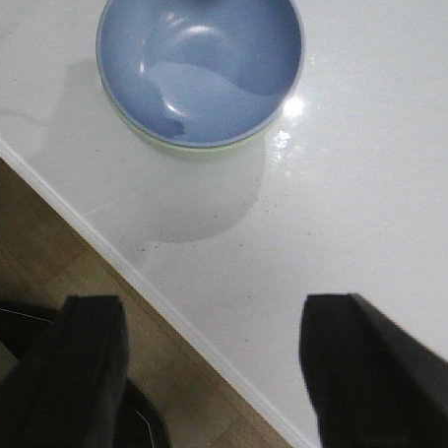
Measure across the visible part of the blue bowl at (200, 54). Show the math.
Actual size ≈ 13.3 cm
Opposite edges: (97, 61), (299, 61)
Apparent size = 299 − 97 = 202 px
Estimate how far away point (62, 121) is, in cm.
37.9
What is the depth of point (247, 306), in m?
0.335
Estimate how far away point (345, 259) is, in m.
0.347
